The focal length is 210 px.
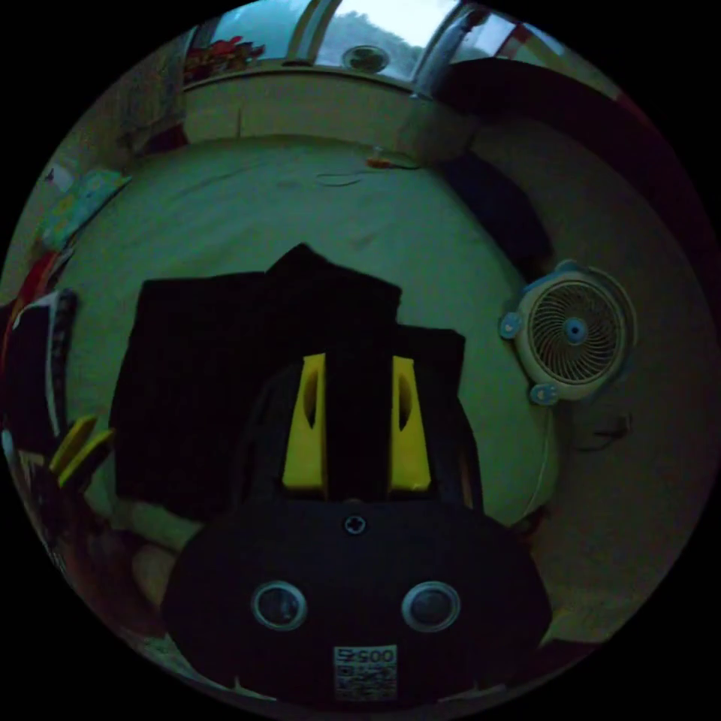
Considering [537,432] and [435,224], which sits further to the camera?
[435,224]

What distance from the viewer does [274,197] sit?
521 mm

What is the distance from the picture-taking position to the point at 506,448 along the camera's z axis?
1.305 feet

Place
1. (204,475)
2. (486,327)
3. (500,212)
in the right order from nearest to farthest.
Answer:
1. (204,475)
2. (486,327)
3. (500,212)

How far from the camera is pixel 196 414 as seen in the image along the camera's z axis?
0.271 m

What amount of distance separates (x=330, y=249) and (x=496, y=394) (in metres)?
0.534

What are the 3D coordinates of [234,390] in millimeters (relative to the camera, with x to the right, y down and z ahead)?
(-204, 40, 297)

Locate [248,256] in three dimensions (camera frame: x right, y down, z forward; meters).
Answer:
(-0.268, -0.255, 0.410)

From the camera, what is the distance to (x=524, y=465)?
0.395m

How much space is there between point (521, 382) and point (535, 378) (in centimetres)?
4.4

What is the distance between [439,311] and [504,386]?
247mm

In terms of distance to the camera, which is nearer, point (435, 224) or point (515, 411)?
point (515, 411)

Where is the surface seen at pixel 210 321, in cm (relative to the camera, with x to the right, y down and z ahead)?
(-27.8, -8.0, 32.0)

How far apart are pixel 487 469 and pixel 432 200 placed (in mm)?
1040

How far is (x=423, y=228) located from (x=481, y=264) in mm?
238

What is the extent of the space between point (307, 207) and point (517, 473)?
3.045 feet

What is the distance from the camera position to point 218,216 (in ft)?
1.444

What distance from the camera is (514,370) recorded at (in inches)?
18.80

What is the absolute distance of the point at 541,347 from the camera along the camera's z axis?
0.417 m

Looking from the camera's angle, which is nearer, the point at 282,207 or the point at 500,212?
the point at 282,207

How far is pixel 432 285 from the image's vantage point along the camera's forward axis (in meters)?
0.511

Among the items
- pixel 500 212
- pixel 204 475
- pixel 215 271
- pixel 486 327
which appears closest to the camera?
pixel 204 475

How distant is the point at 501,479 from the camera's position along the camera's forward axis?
371 millimetres
